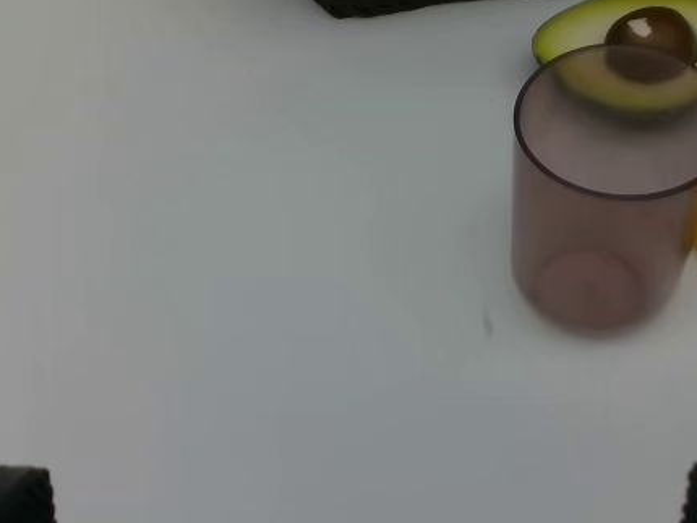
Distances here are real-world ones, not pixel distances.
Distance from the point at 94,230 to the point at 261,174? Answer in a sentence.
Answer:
As the crow flies, the point at 261,174 to the point at 94,230 is 74 mm.
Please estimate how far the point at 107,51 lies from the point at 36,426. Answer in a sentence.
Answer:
The point at 107,51 and the point at 36,426 sit about 197 mm from each other.
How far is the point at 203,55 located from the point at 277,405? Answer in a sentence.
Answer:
The distance from the point at 203,55 to the point at 277,405 is 191 mm.
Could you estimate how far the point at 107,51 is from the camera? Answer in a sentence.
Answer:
The depth of the point at 107,51 is 474 mm.
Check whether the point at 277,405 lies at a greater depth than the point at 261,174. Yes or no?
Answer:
no
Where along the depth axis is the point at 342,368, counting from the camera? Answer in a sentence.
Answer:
Looking through the camera, the point at 342,368 is about 371 mm away.
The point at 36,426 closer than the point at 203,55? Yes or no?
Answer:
yes
